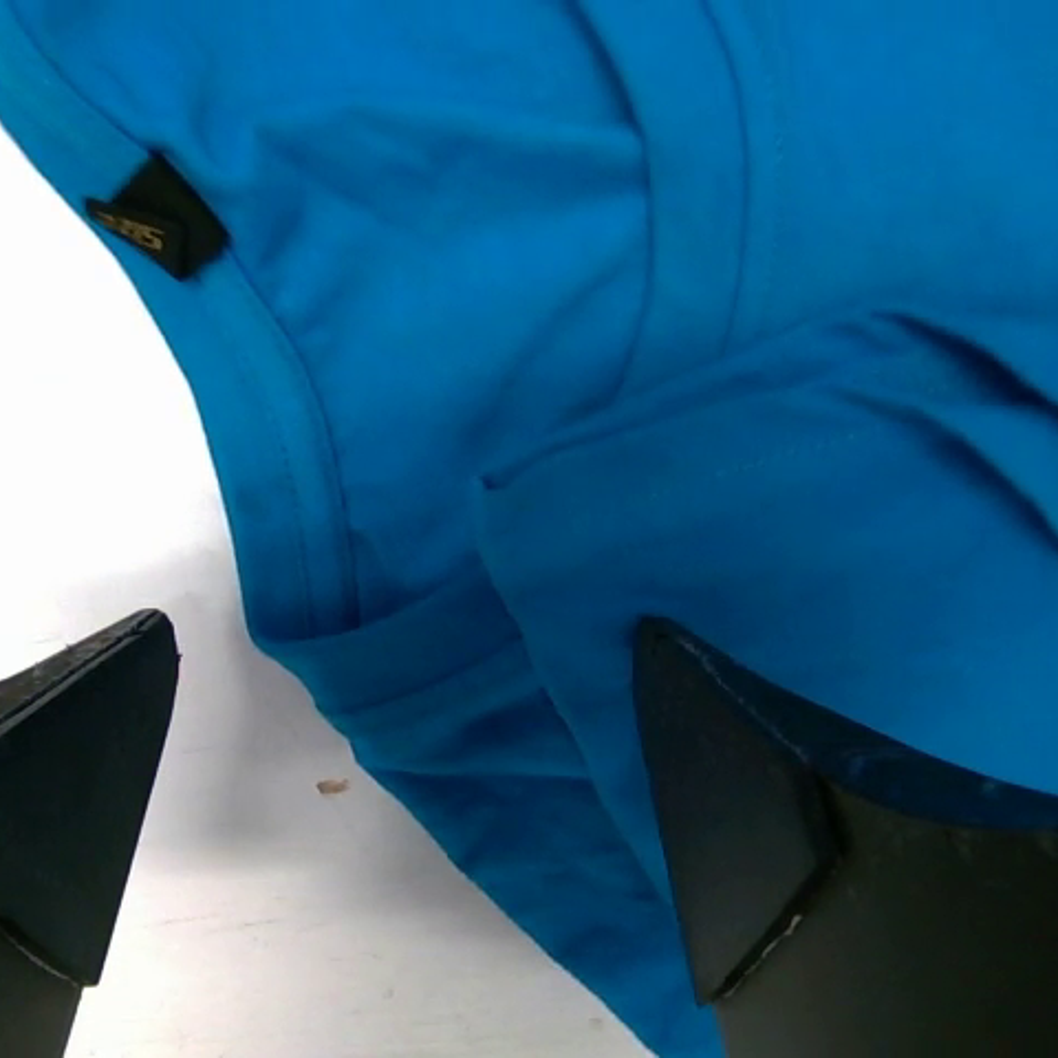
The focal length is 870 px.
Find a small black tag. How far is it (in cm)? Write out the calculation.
Position in the image: (155, 214)
Opposite edges: (133, 243), (193, 191)
Apparent span = √((193 − 133)² + (243 − 191)²) = 79 px
Actual span ≈ 1.3 cm
Depth = focal length × actual span ÷ apparent span = 870 × 1.3 ÷ 79 = 14.3 cm
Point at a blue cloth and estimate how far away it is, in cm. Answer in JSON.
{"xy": [728, 318], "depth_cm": 14.2}
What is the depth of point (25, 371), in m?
0.17
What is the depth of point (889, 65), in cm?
12.9
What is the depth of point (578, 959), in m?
0.18
